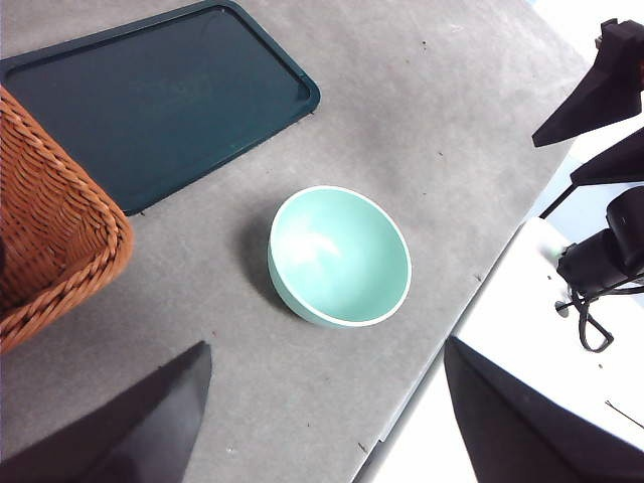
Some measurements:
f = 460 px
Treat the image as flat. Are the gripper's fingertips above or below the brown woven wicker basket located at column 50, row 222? below
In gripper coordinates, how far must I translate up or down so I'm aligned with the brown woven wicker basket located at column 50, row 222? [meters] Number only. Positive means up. -0.024
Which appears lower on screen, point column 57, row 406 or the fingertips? point column 57, row 406
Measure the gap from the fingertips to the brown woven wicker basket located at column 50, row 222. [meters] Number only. 0.263
